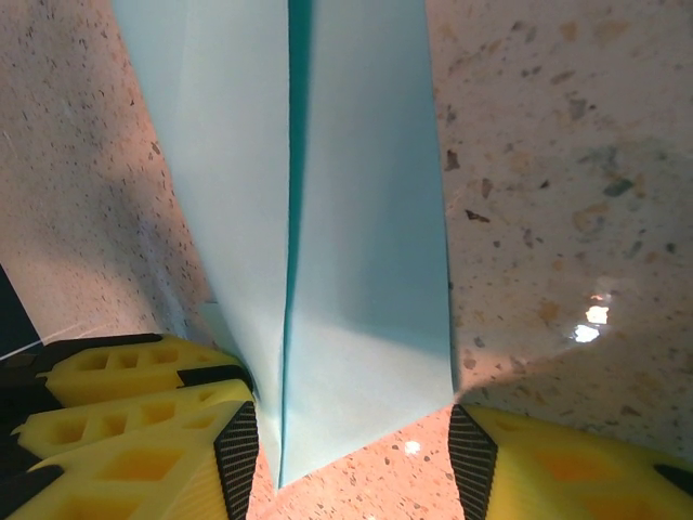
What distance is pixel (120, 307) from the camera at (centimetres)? Maybe 23.6 cm.
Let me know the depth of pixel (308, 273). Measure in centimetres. About 10.8 cm.
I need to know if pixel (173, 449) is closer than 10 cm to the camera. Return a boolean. true
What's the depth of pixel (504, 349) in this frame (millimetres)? The depth is 77 mm.
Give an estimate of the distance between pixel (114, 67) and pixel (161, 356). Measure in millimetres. Approximately 100 mm.
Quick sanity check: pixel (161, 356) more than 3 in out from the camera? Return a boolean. true
